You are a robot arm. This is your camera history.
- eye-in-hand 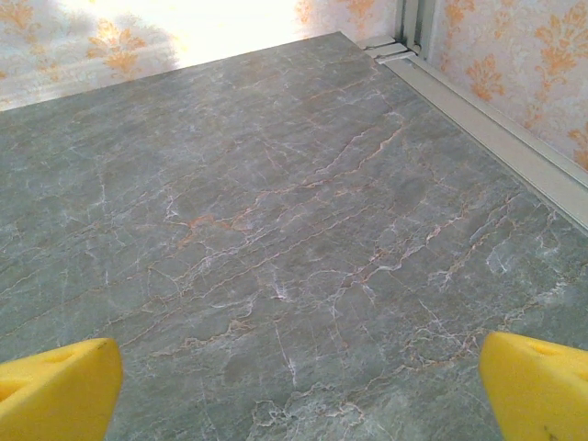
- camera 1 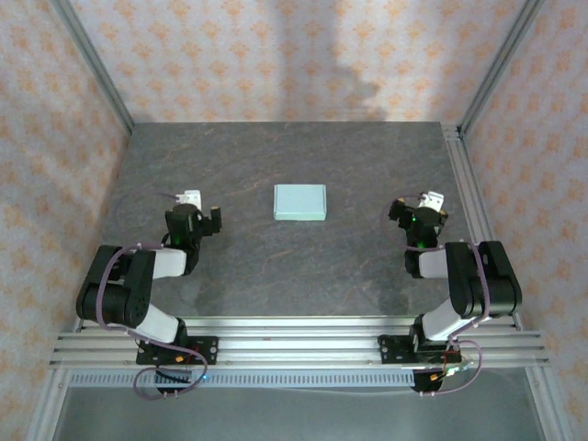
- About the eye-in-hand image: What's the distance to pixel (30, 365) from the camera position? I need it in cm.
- From where the picture was taken, pixel (30, 365) is about 7.6 cm away.
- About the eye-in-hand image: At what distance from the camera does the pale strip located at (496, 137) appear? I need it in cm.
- Seen from the camera, the pale strip located at (496, 137) lies at a depth of 29.4 cm.
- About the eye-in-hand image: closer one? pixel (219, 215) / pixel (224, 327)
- Depth-wise, of pixel (219, 215) and pixel (224, 327), the nearer is pixel (224, 327).
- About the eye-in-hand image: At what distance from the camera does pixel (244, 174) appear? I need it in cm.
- The depth of pixel (244, 174) is 26.5 cm.
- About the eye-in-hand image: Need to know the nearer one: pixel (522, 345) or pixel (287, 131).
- Between pixel (287, 131) and pixel (522, 345), the nearer to the camera turns out to be pixel (522, 345).
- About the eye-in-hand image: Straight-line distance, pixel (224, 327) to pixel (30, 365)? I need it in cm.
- distance from pixel (224, 327) to pixel (30, 365) is roughly 11.0 cm
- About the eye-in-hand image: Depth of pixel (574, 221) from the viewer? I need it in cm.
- Pixel (574, 221) is at a depth of 22.6 cm.
